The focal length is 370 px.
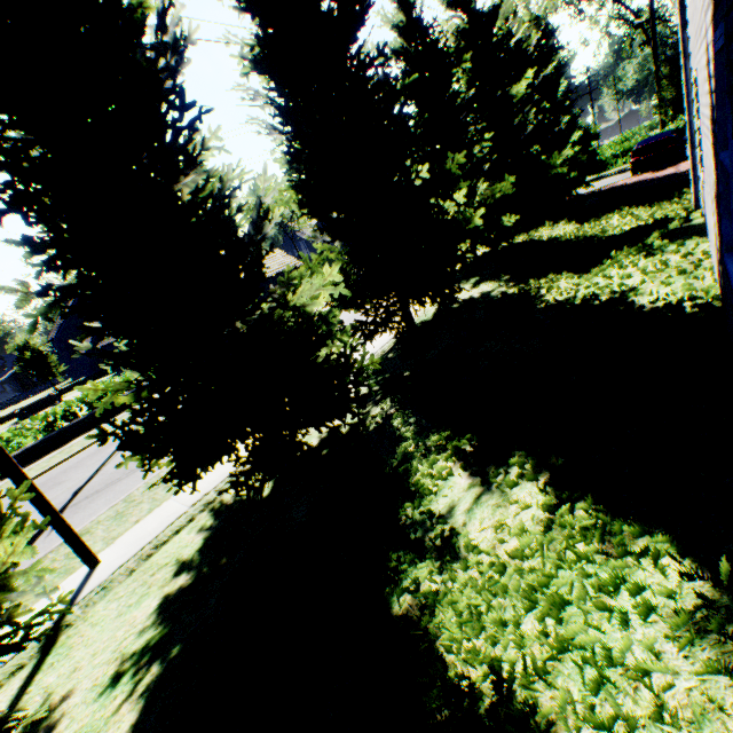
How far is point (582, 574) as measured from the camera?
6.91 ft

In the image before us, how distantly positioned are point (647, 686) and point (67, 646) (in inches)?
297

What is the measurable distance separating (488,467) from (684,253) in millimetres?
5012

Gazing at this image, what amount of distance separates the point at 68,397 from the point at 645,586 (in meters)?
49.6

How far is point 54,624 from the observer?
592 centimetres

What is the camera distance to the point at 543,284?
28.7ft

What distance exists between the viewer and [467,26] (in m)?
14.9

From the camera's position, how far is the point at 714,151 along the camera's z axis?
132 inches

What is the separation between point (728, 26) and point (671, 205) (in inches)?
375

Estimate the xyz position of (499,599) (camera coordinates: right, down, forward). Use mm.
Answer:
(890, 1555, 2445)

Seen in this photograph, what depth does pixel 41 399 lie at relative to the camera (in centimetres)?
3838

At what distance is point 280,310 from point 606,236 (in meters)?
8.96

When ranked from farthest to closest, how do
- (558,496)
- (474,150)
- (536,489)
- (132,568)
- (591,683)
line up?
1. (474,150)
2. (132,568)
3. (536,489)
4. (558,496)
5. (591,683)

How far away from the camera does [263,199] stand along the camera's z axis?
5957mm

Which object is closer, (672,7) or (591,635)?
(591,635)

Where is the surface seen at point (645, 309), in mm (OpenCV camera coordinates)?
(3739, -760, 4914)

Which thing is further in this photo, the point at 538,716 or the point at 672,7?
the point at 672,7

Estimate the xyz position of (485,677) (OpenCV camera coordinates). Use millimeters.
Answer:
(678, 1780, 2098)

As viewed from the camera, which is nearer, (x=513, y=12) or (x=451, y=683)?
(x=451, y=683)

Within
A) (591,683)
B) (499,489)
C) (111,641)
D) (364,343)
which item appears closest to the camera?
(591,683)

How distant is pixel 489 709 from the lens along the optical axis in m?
1.82

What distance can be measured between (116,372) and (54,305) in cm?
4646

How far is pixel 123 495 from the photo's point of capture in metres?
9.91
